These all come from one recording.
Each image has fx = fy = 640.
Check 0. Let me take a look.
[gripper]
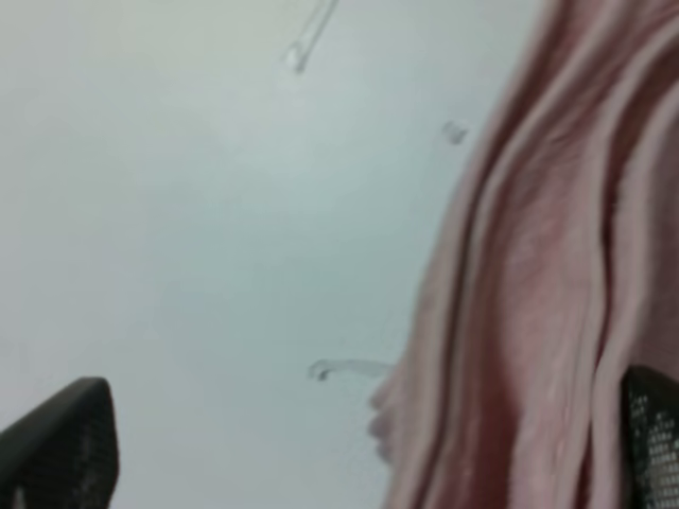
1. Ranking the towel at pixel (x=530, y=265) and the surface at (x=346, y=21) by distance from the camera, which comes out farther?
the surface at (x=346, y=21)
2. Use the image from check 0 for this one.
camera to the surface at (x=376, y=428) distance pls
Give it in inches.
7.8 in
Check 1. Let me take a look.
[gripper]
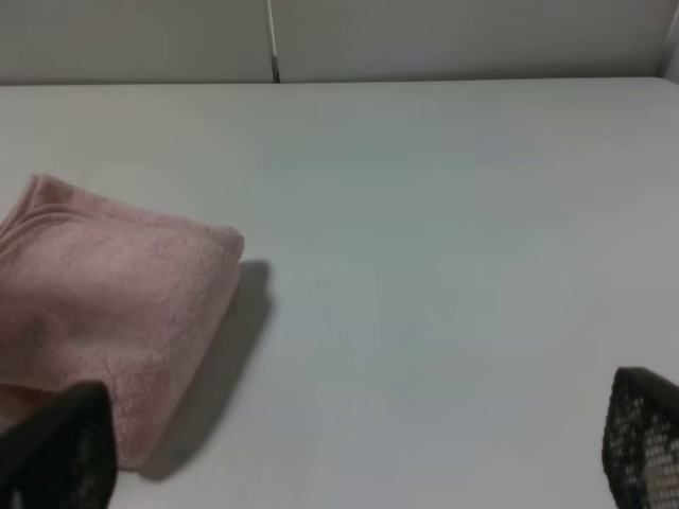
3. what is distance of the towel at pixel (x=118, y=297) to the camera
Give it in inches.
13.3 in
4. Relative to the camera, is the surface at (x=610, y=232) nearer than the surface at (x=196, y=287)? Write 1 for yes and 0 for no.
0
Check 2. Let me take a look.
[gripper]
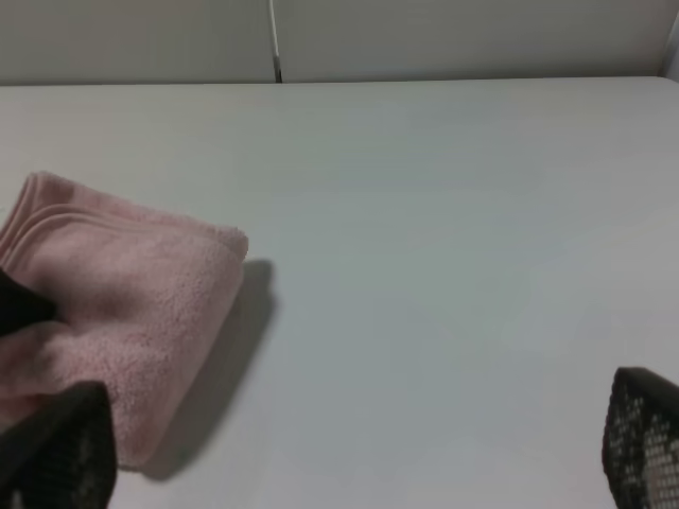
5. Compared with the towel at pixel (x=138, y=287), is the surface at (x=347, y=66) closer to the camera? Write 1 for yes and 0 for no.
0
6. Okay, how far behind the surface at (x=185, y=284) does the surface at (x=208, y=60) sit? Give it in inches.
12.9 in
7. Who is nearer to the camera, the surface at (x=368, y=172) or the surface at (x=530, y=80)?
the surface at (x=368, y=172)
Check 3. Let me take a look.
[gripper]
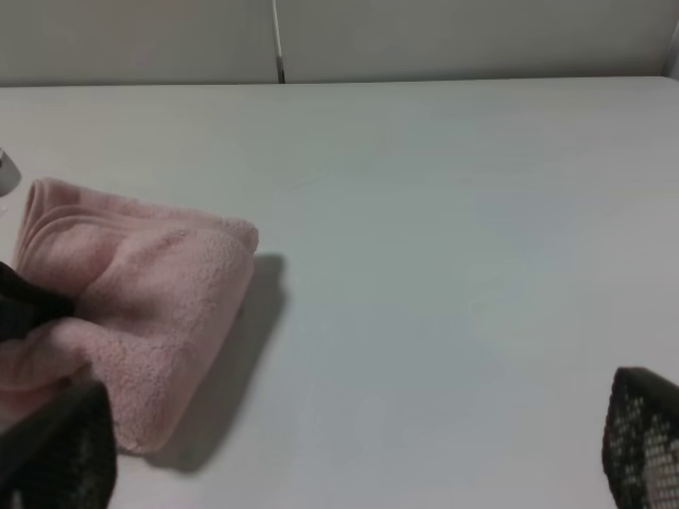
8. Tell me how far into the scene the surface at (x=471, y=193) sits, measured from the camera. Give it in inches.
21.0 in
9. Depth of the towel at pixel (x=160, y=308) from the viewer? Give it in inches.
12.6 in
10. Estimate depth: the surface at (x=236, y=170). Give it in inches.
22.1 in
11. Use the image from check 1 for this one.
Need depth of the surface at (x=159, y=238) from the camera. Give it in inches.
14.7 in
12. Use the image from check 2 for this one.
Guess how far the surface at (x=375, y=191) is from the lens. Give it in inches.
21.2 in
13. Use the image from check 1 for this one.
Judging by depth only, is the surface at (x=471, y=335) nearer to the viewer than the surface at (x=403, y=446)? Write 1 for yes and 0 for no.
0
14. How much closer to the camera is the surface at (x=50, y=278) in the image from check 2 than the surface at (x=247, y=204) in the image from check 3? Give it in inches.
7.0 in
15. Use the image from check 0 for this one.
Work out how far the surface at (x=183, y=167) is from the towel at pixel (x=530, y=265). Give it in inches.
4.9 in
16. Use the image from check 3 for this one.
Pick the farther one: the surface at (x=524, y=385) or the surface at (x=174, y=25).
the surface at (x=174, y=25)
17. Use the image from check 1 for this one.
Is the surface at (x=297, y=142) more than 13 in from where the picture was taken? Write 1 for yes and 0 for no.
1
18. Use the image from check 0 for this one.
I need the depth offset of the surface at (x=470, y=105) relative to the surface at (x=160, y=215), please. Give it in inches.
-1.3 in
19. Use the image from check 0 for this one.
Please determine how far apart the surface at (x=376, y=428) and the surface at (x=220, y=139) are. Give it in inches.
4.3 in
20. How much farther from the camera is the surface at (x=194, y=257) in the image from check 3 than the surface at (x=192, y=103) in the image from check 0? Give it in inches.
4.5 in
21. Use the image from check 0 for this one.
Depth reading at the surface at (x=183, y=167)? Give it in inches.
9.0 in
